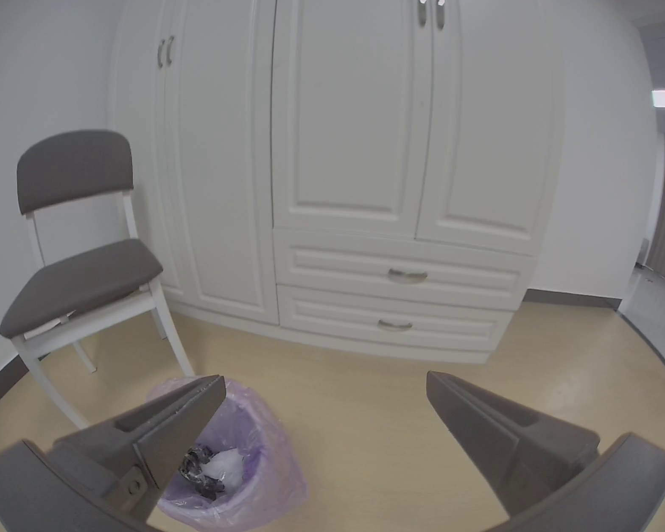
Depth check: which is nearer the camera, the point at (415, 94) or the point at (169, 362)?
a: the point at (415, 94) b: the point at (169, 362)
a
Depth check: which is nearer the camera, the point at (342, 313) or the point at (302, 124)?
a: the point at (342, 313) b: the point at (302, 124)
b
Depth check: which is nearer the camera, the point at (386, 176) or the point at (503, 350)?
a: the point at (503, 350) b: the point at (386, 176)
b
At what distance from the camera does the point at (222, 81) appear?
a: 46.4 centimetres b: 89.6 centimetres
a
